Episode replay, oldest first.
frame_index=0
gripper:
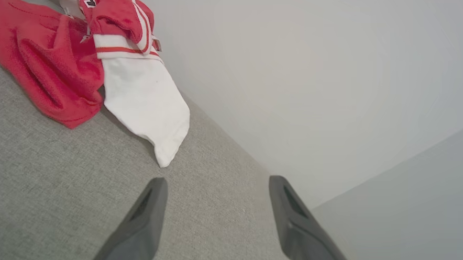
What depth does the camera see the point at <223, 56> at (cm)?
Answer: 56
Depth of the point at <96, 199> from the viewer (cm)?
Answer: 18
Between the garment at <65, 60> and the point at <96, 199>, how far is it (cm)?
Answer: 11
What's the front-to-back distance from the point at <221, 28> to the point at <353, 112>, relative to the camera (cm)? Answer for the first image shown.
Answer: 10
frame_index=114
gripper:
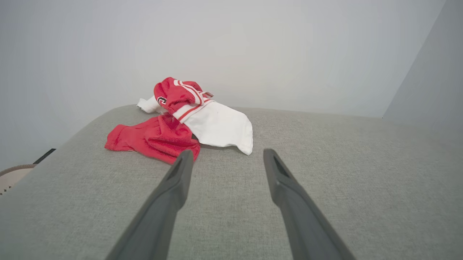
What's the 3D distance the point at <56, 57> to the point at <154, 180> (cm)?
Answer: 59
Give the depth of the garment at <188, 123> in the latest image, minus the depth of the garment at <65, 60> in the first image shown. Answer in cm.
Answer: 7
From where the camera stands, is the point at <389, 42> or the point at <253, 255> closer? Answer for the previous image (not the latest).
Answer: point at <253, 255>
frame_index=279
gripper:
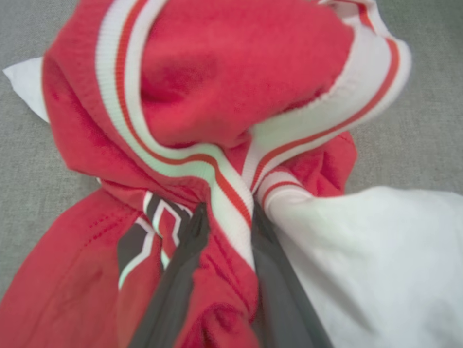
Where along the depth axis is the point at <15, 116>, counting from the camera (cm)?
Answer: 14
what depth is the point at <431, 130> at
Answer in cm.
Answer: 11
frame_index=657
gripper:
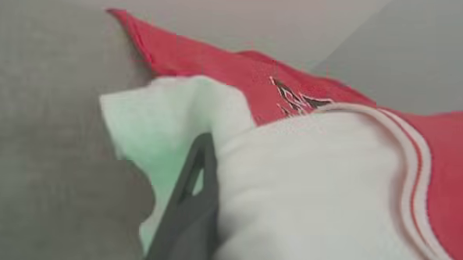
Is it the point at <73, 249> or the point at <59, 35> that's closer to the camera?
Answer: point at <73, 249>
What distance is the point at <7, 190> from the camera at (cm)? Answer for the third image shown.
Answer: 12
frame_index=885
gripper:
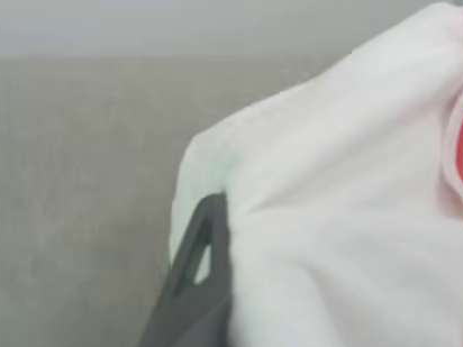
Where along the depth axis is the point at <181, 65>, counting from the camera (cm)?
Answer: 35
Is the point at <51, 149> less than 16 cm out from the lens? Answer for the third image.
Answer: yes
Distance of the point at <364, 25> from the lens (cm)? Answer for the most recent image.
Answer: 59
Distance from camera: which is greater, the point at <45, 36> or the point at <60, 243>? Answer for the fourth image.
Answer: point at <45, 36>
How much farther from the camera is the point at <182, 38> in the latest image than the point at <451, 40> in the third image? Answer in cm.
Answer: 39
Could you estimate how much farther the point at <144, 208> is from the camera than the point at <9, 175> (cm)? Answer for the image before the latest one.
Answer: 3
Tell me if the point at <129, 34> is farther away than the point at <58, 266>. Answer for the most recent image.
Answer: yes
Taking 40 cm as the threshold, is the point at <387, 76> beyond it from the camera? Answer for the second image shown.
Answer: yes
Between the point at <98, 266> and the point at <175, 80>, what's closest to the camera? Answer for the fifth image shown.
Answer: point at <98, 266>
